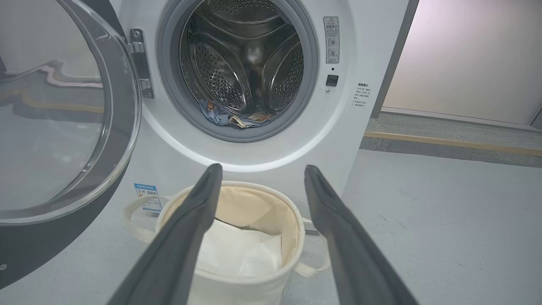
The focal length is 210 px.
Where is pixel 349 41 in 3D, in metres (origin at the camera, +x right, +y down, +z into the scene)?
(0.152, -0.203, 0.388)

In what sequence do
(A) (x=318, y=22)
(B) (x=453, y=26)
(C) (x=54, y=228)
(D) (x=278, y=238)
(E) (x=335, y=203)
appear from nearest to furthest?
(E) (x=335, y=203) < (C) (x=54, y=228) < (A) (x=318, y=22) < (D) (x=278, y=238) < (B) (x=453, y=26)

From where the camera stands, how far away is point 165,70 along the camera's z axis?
440 mm

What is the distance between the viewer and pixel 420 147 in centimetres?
121.6

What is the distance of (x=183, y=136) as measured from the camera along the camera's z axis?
519 millimetres

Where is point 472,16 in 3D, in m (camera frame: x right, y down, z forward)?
(1.185, -0.769, 1.122)

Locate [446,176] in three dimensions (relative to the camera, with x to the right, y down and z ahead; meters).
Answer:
(0.923, 0.148, 1.051)

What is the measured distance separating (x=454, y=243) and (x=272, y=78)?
86.8cm

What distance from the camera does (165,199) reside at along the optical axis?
0.611 meters

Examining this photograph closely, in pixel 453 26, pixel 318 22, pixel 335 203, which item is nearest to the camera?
pixel 335 203

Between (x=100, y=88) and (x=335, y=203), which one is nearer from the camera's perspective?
(x=335, y=203)

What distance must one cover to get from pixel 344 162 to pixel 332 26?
0.994 feet

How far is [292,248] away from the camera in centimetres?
41.0

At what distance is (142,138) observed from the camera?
506 mm

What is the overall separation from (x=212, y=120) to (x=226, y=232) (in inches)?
11.78

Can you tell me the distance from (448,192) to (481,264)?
0.390 m

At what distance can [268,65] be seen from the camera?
0.745 meters

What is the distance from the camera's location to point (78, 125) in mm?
307

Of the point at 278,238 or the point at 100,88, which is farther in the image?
the point at 278,238

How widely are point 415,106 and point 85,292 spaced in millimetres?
1870

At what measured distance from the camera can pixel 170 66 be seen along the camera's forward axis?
0.436 metres

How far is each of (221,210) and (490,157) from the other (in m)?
1.640

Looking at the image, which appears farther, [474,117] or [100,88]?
[474,117]
